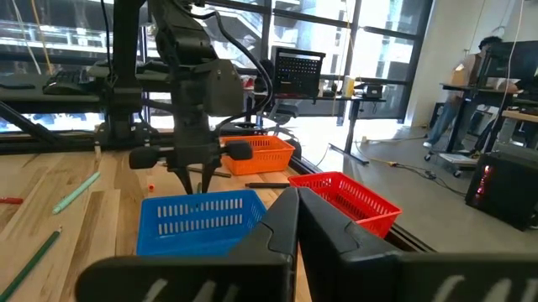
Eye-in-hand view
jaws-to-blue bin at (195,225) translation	Left: 119 mm / down: 170 mm / forward: 219 mm
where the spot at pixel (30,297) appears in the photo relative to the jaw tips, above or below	Below
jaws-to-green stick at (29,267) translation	Left: 278 mm / down: 165 mm / forward: 134 mm
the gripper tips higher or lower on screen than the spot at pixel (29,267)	Higher
